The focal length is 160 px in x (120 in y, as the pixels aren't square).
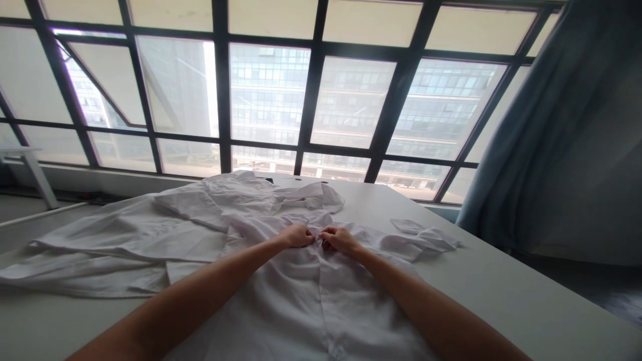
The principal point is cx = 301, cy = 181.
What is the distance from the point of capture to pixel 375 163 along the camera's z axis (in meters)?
1.736

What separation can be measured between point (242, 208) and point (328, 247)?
34.0 cm

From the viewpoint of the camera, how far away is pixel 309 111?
58.96 inches

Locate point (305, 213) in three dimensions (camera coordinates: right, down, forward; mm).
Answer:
(15, 155, 590)

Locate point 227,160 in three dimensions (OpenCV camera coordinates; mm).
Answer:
(-867, -335, 1858)

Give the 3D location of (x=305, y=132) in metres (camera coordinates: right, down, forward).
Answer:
(0.031, -0.633, 1.534)

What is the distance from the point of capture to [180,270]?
0.975 feet

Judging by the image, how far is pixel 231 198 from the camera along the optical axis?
0.624 m

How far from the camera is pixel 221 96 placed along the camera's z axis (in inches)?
60.47

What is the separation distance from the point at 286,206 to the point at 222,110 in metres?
1.609

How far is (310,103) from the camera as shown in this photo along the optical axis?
147.7 centimetres

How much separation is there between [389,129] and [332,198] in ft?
4.626

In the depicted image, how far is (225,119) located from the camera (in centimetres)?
163.3

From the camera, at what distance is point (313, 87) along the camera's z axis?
1440mm

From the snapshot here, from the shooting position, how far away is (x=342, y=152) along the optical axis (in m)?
1.626
